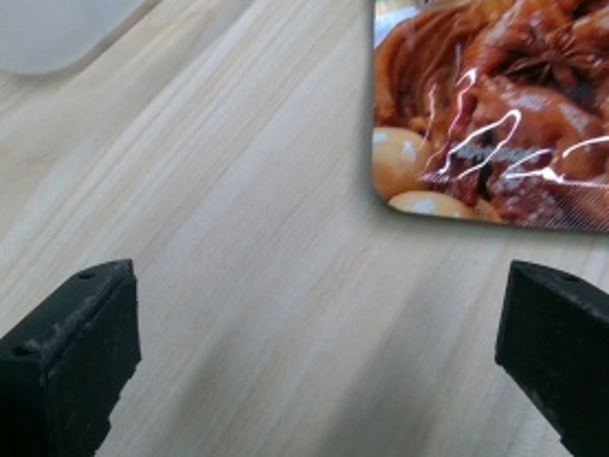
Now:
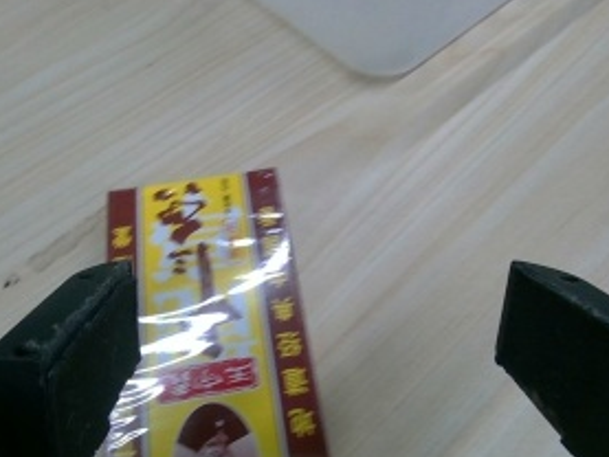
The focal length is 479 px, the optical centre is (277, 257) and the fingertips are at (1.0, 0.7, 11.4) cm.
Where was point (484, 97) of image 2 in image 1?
[186, 76]
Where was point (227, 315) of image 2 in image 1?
out of view
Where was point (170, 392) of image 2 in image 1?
out of view
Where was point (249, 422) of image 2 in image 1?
out of view
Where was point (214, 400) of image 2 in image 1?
out of view
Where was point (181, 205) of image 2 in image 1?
out of view
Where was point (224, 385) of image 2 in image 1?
out of view
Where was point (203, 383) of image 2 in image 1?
out of view
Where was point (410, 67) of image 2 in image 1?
[87, 53]
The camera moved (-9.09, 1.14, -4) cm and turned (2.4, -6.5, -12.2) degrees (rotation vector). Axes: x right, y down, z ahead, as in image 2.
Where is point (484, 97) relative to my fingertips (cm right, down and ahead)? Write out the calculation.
Match in image 1: (186, 76)
Lens distortion: small
Corrected for the turn = (186, 76) rotated by (-2.4, 6.5, 12.2) degrees = (279, 91)
Disparity in x = 279 - 484 = -205 px
Pixels from centre = 279 - 277 = 2 px
Depth = (focal length · move right - pixels from centre · move ahead) / disparity = (479 · (-9.09) - 2 · (-4)) / (-205) = (-4354.11 - (-8)) / (-205) = -4346.11 / (-205) = 21.2 cm
Right of the camera = (x - centre x) · depth / focal length = (484 - 277) · 21.2 / 479 = 9.2 cm
Down from the camera = (y - centre y) · depth / focal length = (97 - 257) · 21.2 / 479 = -7.1 cm
From the fingertips = (right, down, depth) - fingertips = (9.2, -7.1, 21.2) - (1.0, 0.7, 11.4) = (8.2, -7.8, 9.8) cm
Between the fingers? no
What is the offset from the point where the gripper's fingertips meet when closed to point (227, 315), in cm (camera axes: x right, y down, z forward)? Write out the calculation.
Match in image 1: out of view, so can't triangulate
Depth ≈ 14.5 cm
Right of the camera = (x - centre x) · depth / focal length = (227 - 277) · 14.5 / 479 = -1.5 cm
Down from the camera = (y - centre y) · depth / focal length = (315 - 257) · 14.5 / 479 = 1.8 cm
From the fingertips = (right, down, depth) - fingertips = (-1.5, 1.8, 14.5) - (1.0, 0.7, 11.4) = (-2.5, 1.1, 3.1) cm
Between the fingers? no
